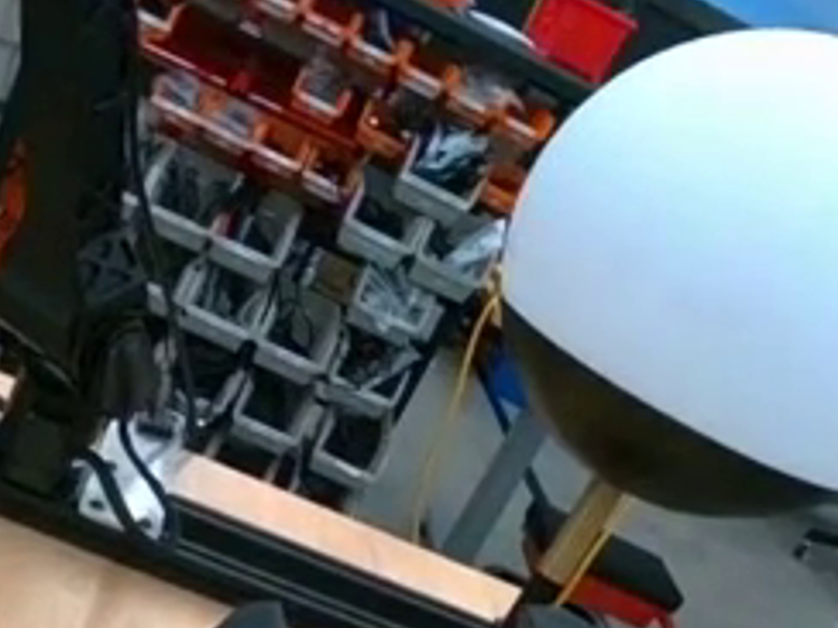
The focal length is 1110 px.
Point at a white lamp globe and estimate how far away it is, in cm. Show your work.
Position in the image: (757, 259)
Endpoints: (760, 32), (760, 509)
Size in pixels = 509 - 32 = 477 px
Actual size ≈ 18.2 cm
Distance = focal length × actual size / size in pixels = 1110 × 18.2 / 477 = 42.4 cm
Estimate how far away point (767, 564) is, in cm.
420.8
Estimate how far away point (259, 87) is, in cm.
218.1
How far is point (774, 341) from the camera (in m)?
0.40
